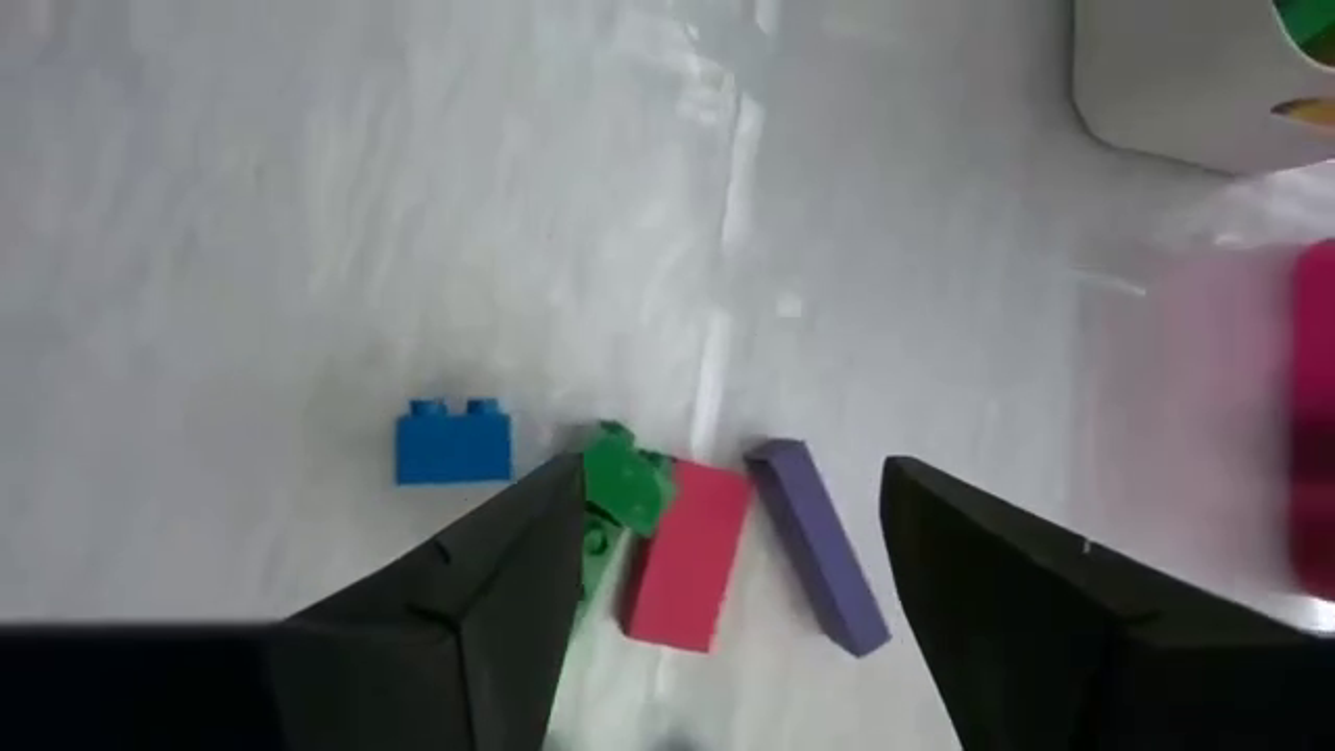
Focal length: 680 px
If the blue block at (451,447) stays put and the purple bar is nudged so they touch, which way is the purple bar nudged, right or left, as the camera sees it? left
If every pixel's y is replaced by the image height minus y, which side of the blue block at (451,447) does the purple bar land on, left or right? right
